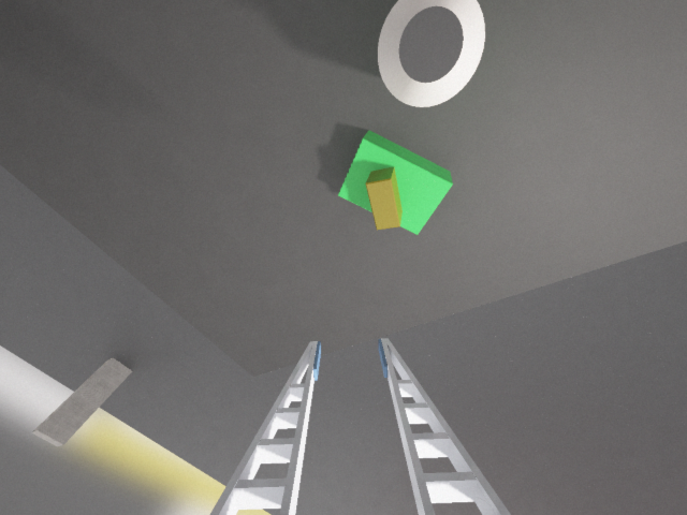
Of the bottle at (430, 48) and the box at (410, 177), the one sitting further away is the box.
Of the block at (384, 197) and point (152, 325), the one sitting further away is point (152, 325).
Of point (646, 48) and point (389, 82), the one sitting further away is point (646, 48).
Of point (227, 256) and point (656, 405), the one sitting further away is point (656, 405).
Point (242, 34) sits 325 millimeters from the camera.
